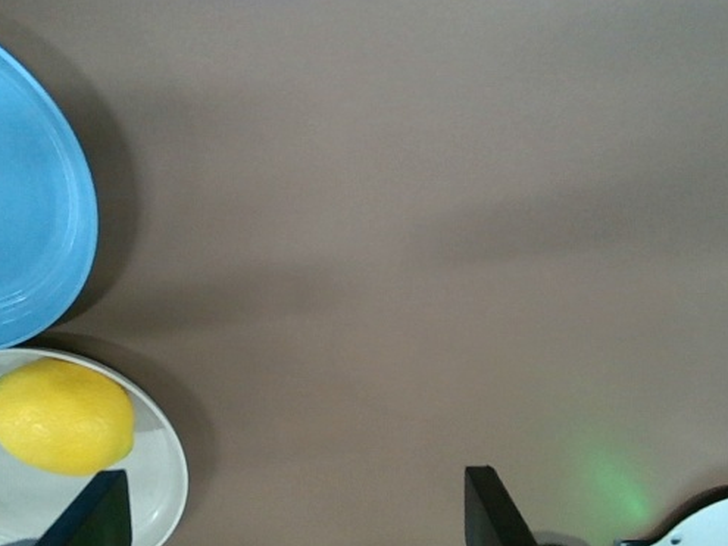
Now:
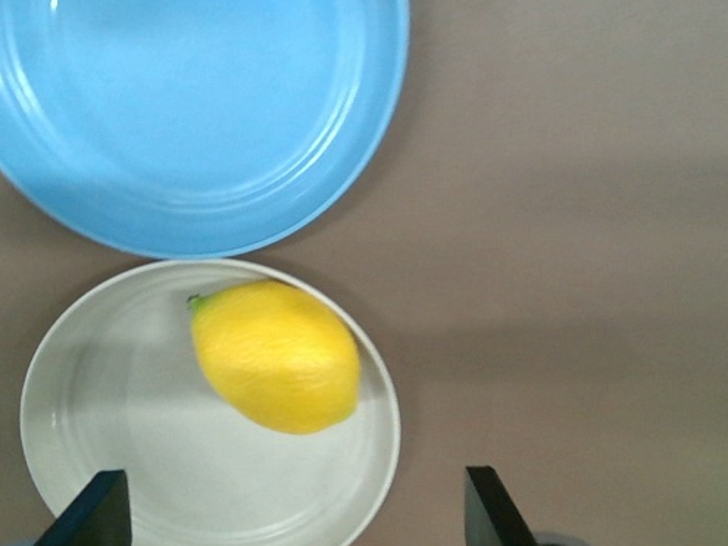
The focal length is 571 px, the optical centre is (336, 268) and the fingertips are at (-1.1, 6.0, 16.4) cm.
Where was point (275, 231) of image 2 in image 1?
[45, 319]
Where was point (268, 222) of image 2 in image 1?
[38, 312]
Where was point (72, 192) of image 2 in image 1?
out of view
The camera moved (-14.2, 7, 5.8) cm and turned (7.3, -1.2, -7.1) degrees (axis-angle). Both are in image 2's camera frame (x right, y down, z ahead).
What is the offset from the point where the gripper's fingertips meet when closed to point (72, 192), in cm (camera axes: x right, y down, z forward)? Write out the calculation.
Same point in image 1: out of view, so can't triangulate
Depth ≈ 26.9 cm
Right of the camera = (x - centre x) · depth / focal length = (72 - 336) · 26.9 / 571 = -12.4 cm
Down from the camera = (y - centre y) · depth / focal length = (192 - 268) · 26.9 / 571 = -3.6 cm
From the fingertips = (right, down, depth) - fingertips = (-12.4, -3.6, 26.9) - (-1.1, 6.0, 16.4) = (-11.3, -9.6, 10.5) cm
Is that point where the fingertips would close? no
